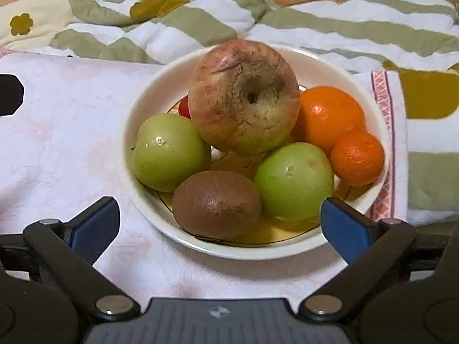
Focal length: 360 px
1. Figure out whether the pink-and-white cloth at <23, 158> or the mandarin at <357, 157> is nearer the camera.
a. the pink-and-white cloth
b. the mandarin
b. the mandarin
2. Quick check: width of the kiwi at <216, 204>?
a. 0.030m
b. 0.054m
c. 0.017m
b. 0.054m
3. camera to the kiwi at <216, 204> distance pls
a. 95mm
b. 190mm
b. 190mm
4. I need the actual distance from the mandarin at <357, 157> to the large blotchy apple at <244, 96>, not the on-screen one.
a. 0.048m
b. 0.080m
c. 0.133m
b. 0.080m
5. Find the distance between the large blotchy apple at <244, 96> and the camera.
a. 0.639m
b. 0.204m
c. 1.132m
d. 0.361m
b. 0.204m
